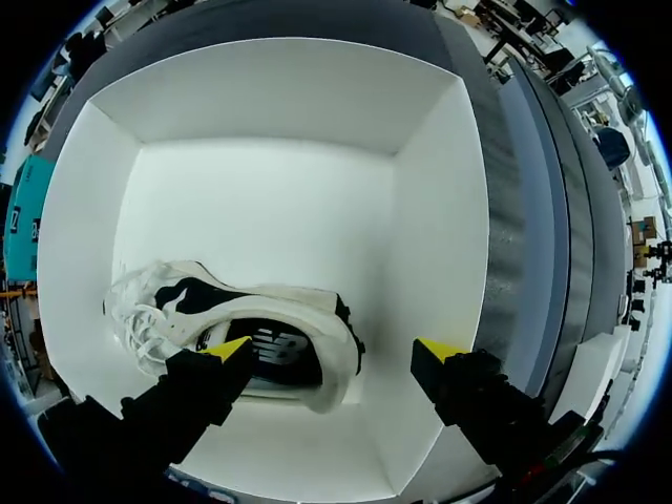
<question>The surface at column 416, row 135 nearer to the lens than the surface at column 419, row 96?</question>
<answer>no</answer>
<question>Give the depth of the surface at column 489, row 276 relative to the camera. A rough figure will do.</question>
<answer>0.25 m</answer>
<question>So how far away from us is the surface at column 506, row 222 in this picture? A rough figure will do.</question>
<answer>0.26 m</answer>
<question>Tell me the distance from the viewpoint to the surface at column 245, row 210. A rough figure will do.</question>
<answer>0.22 m</answer>
